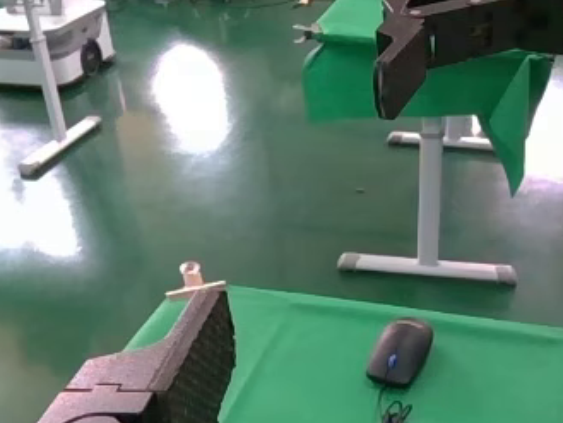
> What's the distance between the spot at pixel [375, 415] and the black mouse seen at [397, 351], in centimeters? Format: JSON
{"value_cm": 8.2}
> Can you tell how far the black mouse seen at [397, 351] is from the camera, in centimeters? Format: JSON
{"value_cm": 81.3}
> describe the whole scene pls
Dark gripper fingers reach in from the left and the top right, over a table covered in green cloth with a black wired mouse on it. Behind it is a glossy green floor with another green-draped table on a white leg. A white wheeled machine is partly visible at the top left.
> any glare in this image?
Yes, bright reflections on the shiny floor.
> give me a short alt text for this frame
A black gripper above a green-covered table with a wired computer mouse on it.
